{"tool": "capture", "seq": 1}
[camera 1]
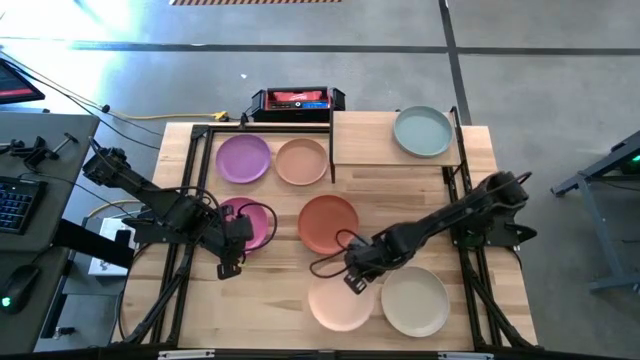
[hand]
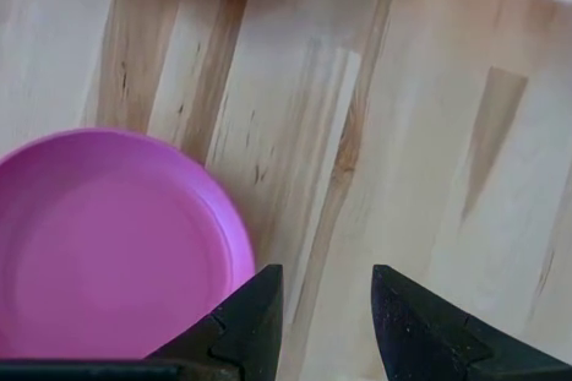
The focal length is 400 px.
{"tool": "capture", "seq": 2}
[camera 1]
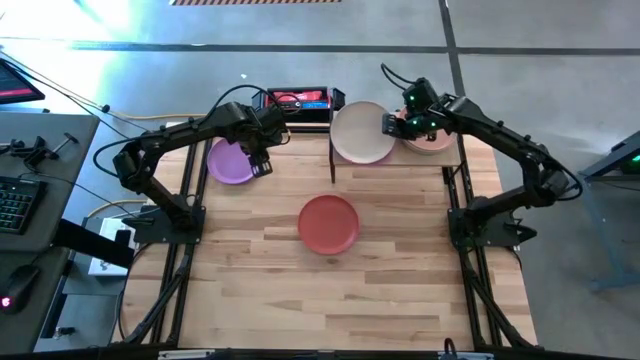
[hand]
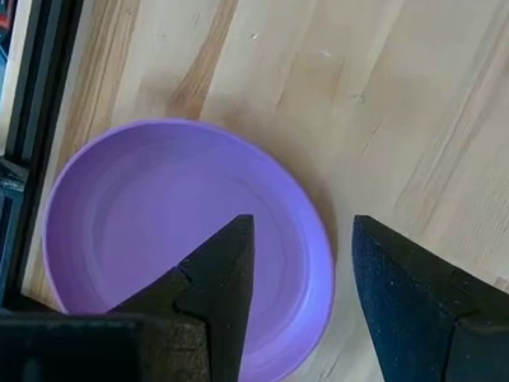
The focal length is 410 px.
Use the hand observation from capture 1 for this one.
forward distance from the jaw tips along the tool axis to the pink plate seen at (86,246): 5.9 inches
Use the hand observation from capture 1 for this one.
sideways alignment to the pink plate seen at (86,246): 6.1 inches to the left
